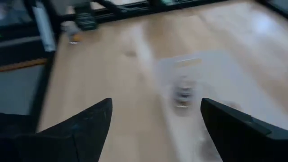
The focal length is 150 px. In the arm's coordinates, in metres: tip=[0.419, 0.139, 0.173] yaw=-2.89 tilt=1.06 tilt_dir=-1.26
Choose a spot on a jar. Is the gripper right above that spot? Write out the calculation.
Jar: at (182, 91)
Spot straight below the gripper: (162, 158)
Gap right in the image ≈ 0.047 m
Gap up in the image ≈ 0.106 m
Image right, in the arm's axes = (cos(yaw), sin(yaw)) = (cos(-2.89), sin(-2.89)) = (-0.969, -0.249)
Image up, in the arm's axes = (-sin(yaw), cos(yaw)) = (0.249, -0.969)
Move = gap right × image right + gap up × image up = 0.047 × (-0.969, -0.249) + 0.106 × (0.249, -0.969) = (-0.019, -0.114) m
New position = tip + move = (0.419, 0.139) + (-0.019, -0.114) = (0.400, 0.025) m
Length of the move = √((-0.019)² + (-0.114)²) = 0.116 m
Lined up (within 0.02 m)? 0.116 ≥ 0.02, so no
